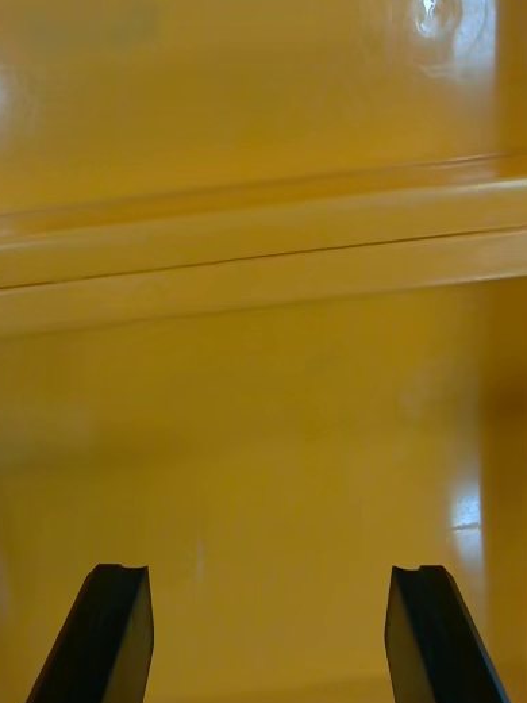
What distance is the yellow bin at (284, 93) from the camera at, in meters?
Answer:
Approximately 0.203 meters
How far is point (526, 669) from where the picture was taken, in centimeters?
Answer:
Approximately 29.6 centimeters
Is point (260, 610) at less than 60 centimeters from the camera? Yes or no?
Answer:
Yes
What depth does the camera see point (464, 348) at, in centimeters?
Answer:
Approximately 23.9 centimeters
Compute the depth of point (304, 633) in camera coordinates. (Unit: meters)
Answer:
Approximately 0.289 meters
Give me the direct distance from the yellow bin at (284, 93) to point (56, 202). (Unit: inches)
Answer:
Approximately 4.0 inches
